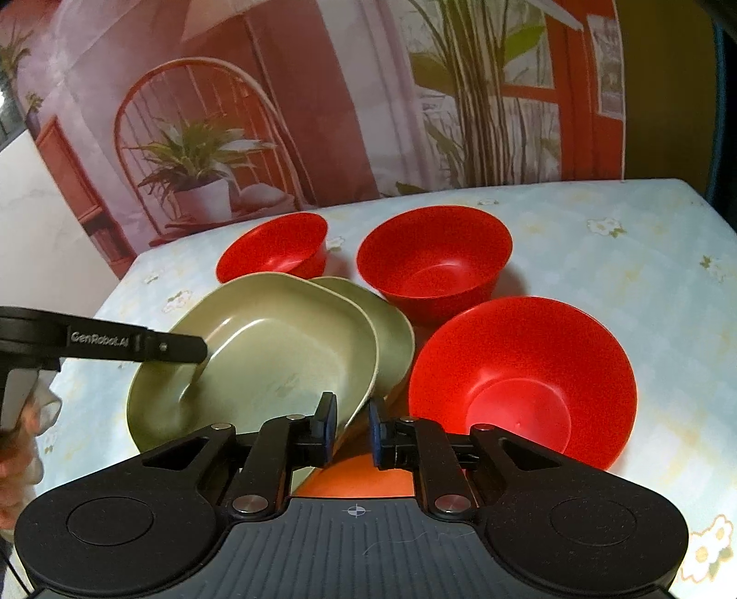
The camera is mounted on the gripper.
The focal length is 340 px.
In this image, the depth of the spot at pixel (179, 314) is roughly 38.3 cm.
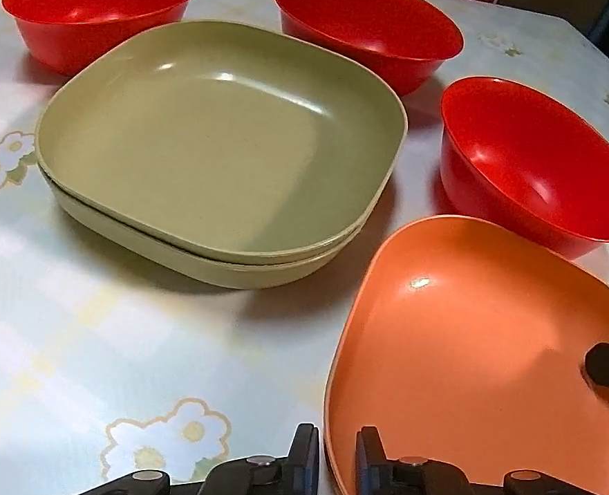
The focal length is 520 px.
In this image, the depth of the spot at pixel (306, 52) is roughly 26.3 cm.
